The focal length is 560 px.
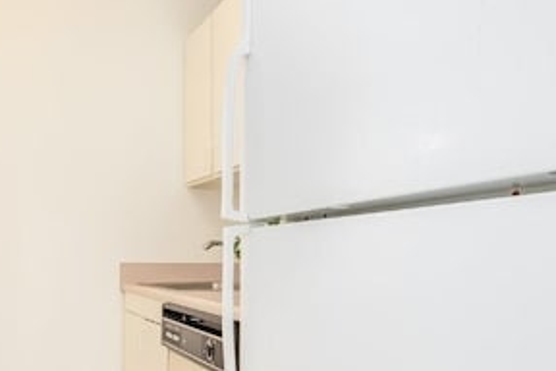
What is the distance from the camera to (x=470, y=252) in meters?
0.60

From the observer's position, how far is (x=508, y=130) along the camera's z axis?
0.57 m

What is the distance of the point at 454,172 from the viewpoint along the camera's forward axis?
63cm

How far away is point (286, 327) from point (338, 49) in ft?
1.51

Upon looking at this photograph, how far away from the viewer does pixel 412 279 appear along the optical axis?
0.67 m

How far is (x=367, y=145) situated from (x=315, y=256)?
20 centimetres

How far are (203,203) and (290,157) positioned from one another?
2064 millimetres

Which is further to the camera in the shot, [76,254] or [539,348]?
[76,254]

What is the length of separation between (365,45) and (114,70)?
7.60 feet

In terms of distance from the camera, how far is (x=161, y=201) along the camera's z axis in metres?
2.90

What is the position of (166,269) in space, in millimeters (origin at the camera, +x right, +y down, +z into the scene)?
(-579, 443, 2849)

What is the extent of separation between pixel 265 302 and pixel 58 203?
6.32ft

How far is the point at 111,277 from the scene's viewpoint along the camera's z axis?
8.96ft

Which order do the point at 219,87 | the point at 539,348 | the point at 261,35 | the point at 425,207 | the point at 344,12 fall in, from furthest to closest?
the point at 219,87 > the point at 261,35 > the point at 344,12 > the point at 425,207 > the point at 539,348

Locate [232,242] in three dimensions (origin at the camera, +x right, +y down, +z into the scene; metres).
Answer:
(-0.09, 0.12, 1.14)

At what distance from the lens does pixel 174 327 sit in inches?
73.0

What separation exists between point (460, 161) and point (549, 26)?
0.49 ft

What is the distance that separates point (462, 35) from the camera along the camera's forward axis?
639 millimetres

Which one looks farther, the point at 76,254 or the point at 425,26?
the point at 76,254

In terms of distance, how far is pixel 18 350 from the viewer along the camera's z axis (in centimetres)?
248

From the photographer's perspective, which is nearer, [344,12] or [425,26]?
[425,26]

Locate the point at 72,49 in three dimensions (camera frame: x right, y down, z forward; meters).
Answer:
(-1.01, -0.65, 2.79)

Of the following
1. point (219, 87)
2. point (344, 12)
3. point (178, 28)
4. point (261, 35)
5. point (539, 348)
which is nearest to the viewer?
point (539, 348)
